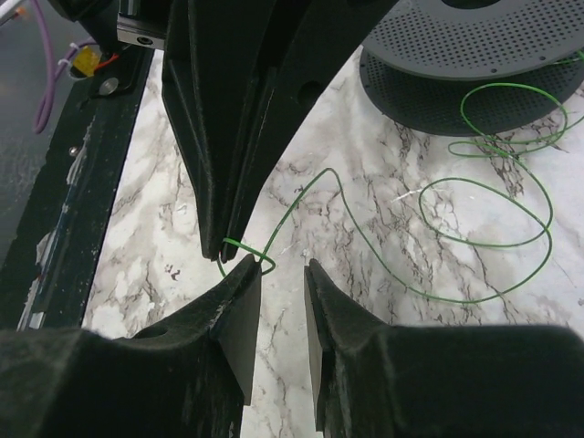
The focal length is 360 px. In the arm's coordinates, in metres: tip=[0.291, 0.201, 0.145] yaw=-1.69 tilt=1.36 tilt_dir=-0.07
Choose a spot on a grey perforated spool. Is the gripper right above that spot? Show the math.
Grey perforated spool: at (429, 38)
Going straight down, the gripper lands at: (334, 328)
Error right in the image ≈ 0.098 m
Error up in the image ≈ 0.195 m
Image right, in the arm's axes = (cos(yaw), sin(yaw)) = (cos(-1.69), sin(-1.69)) = (-0.119, -0.993)
Image up, in the arm's axes = (-sin(yaw), cos(yaw)) = (0.993, -0.119)
Move = error right × image right + error up × image up = 0.098 × (-0.119, -0.993) + 0.195 × (0.993, -0.119) = (0.182, -0.121) m
Target = tip + move = (0.291, 0.201) + (0.182, -0.121) = (0.473, 0.080) m
Distance to move = √(0.182² + (-0.121)²) = 0.219 m
Lined up (within 0.02 m)? 0.219 ≥ 0.02, so no
